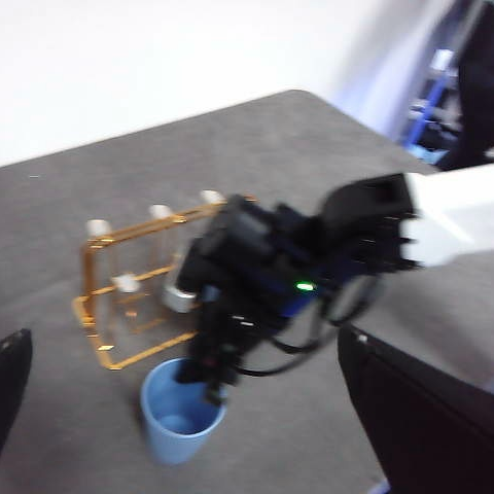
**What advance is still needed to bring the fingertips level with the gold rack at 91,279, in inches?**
Approx. 15.4in

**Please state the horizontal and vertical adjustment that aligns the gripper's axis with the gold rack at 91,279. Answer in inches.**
4.4in to the left, 6.2in down

